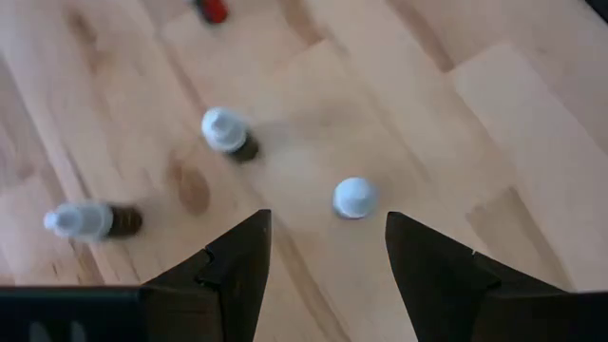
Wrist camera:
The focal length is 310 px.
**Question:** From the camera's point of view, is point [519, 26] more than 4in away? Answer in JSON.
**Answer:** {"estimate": true}

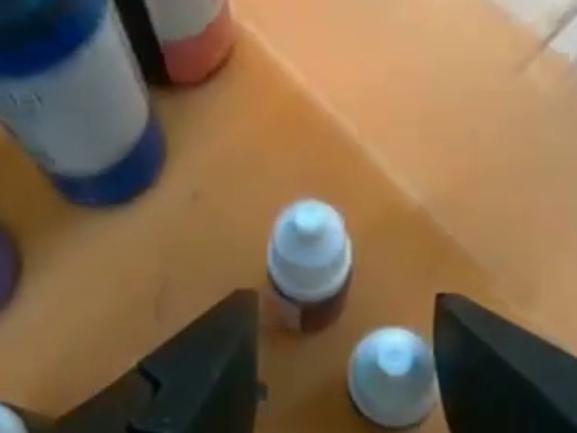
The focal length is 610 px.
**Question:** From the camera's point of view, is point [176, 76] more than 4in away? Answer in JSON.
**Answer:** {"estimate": true}

